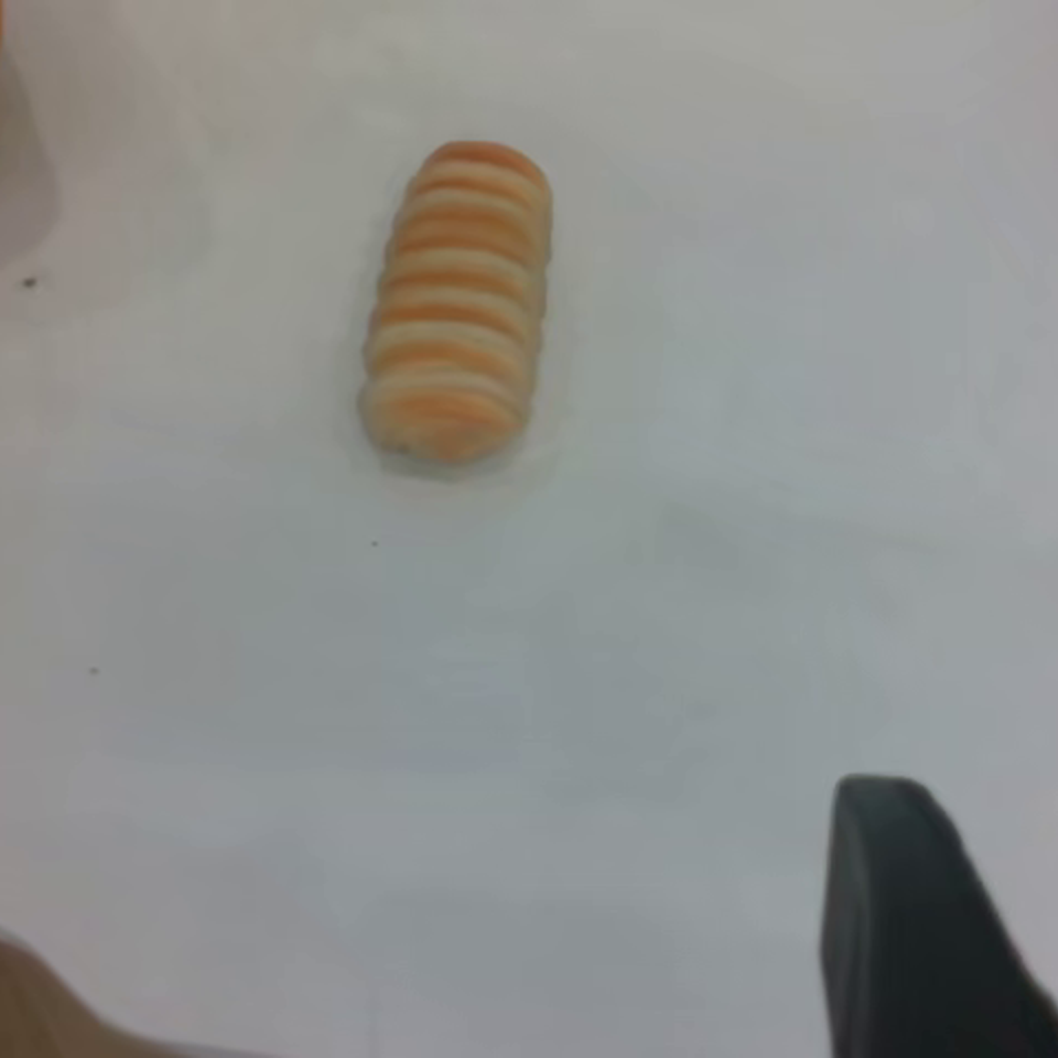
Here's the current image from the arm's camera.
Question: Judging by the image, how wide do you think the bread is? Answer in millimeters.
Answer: Probably around 61 mm.

